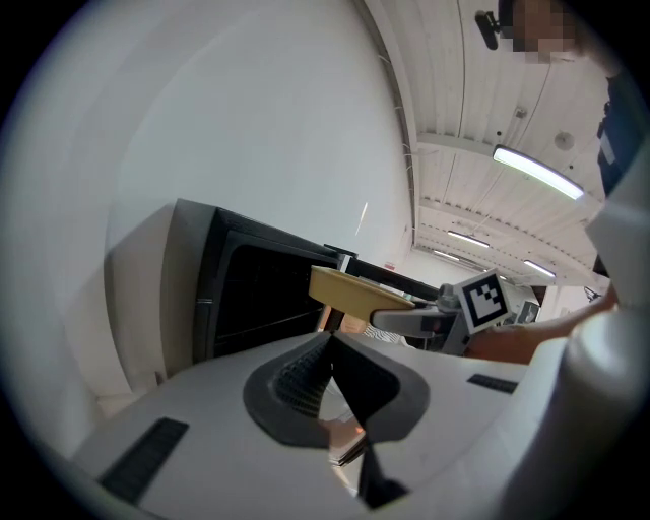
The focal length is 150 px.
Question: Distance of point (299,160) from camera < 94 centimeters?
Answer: Yes.

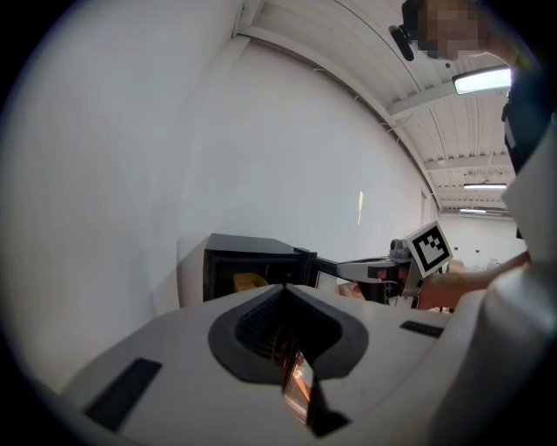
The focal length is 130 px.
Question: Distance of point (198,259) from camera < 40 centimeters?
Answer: No.

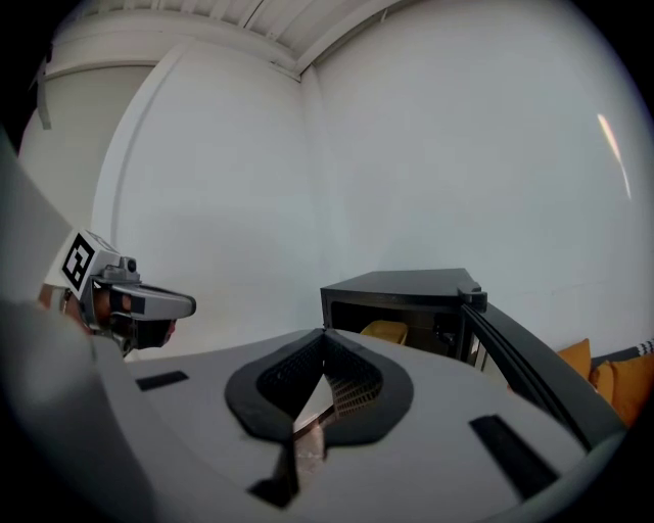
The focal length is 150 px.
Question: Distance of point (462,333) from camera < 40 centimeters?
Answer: Yes.

